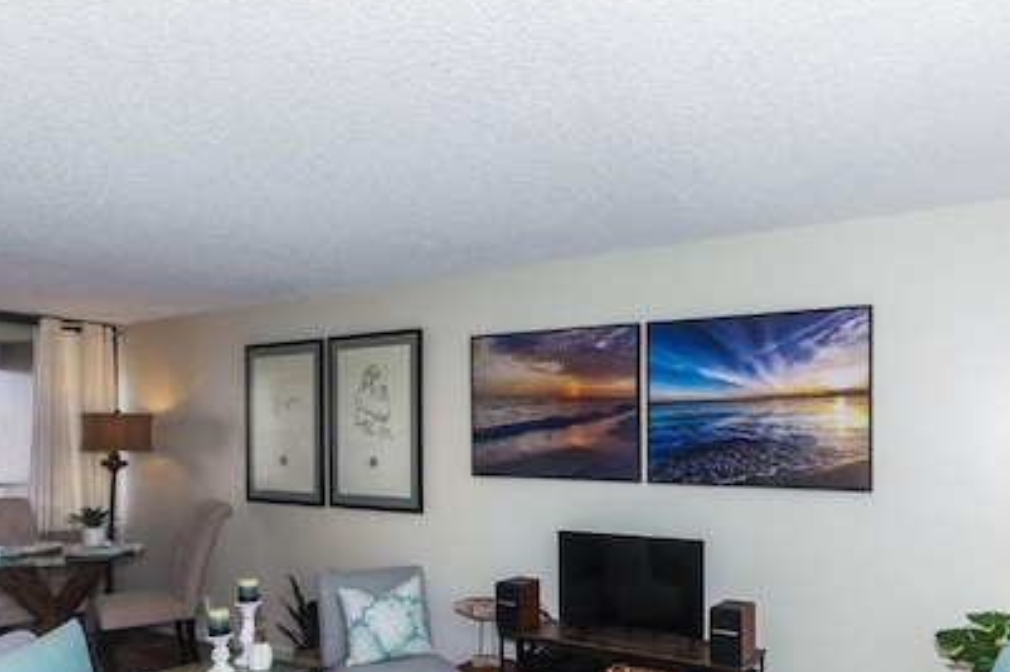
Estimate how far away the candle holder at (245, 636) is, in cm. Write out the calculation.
Edge pixels: (248, 602), (246, 670)
True size ≈ 29.4 cm
Size in the image = √((248 - 246)² + (670 - 602)²) = 68 px
Focal length ≈ 760 px
Distance = focal length · true size / size in the image = 760 · 29.4 / 68 = 328.6 cm
